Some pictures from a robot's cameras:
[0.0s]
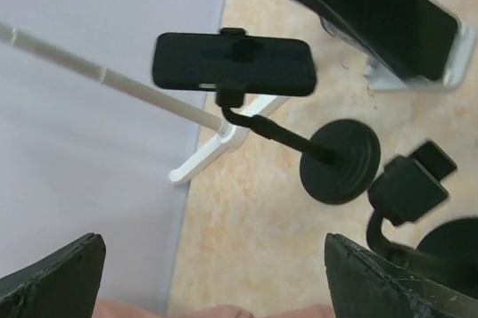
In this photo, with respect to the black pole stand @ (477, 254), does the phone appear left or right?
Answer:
left
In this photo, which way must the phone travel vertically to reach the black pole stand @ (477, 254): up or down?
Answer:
down
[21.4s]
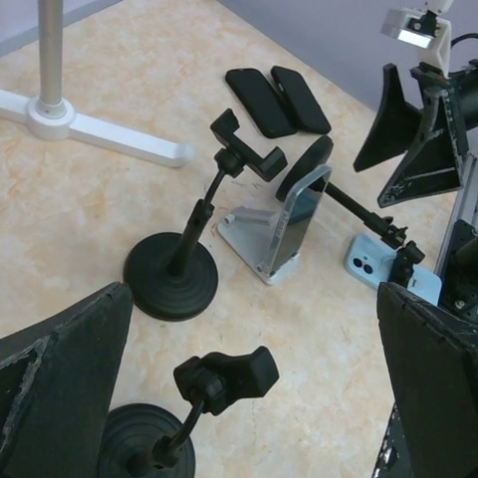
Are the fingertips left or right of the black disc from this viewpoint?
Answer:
right
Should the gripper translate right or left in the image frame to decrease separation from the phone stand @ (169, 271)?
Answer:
left
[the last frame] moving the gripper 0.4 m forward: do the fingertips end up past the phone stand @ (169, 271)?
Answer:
Yes
